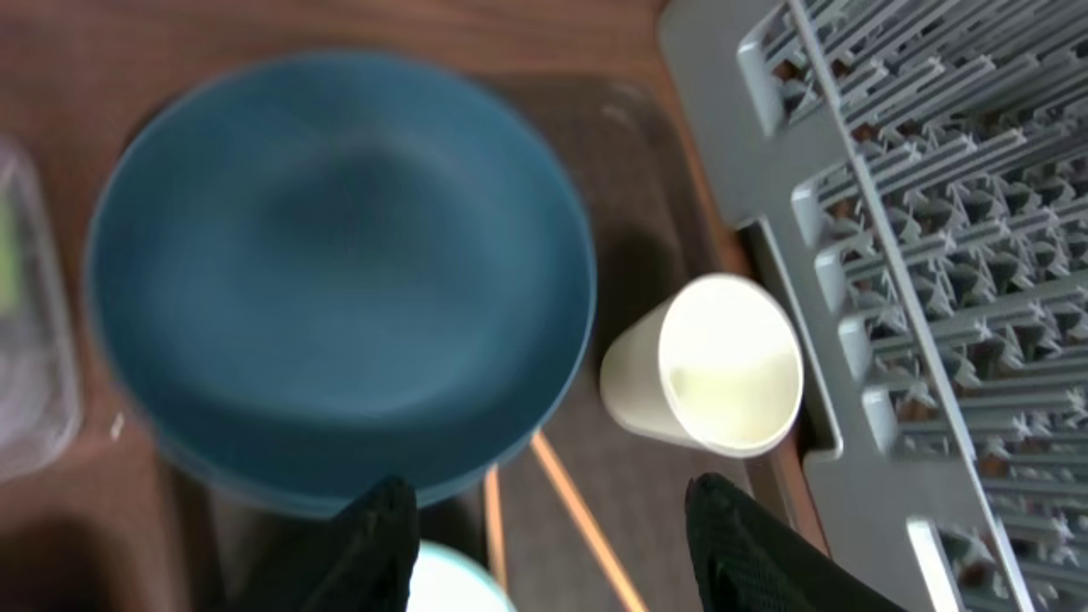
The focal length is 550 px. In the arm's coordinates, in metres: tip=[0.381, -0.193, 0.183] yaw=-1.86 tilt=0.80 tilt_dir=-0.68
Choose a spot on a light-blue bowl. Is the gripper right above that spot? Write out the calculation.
Light-blue bowl: at (342, 272)
Going straight down, the gripper lands at: (418, 475)
Offset right in the image ≈ -0.037 m
Offset up in the image ≈ 0.095 m
Image right, in the arm's axes = (cos(yaw), sin(yaw)) = (cos(-1.86), sin(-1.86)) = (-0.285, -0.958)
Image up, in the arm's axes = (-sin(yaw), cos(yaw)) = (0.958, -0.285)
Move = offset right × image right + offset up × image up = -0.037 × (-0.285, -0.958) + 0.095 × (0.958, -0.285) = (0.102, 0.008) m
Goal = tip + move = (0.381, -0.193) + (0.102, 0.008) = (0.483, -0.185) m
Distance to move = √(0.102² + 0.008²) = 0.102 m
Lined up (within 0.02 m)? 0.102 ≥ 0.02, so no
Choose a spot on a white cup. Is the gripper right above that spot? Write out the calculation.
White cup: at (701, 368)
Going straight down, the gripper lands at: (418, 475)
Offset right in the image ≈ 0.140 m
Offset up in the image ≈ 0.052 m
Image right, in the arm's axes = (cos(yaw), sin(yaw)) = (cos(-1.86), sin(-1.86)) = (-0.285, -0.958)
Image up, in the arm's axes = (-sin(yaw), cos(yaw)) = (0.958, -0.285)
Move = offset right × image right + offset up × image up = 0.140 × (-0.285, -0.958) + 0.052 × (0.958, -0.285) = (0.010, -0.149) m
Goal = tip + move = (0.381, -0.193) + (0.010, -0.149) = (0.391, -0.342) m
Distance to move = √(0.010² + (-0.149)²) = 0.149 m
Lined up (within 0.02 m)? 0.149 ≥ 0.02, so no
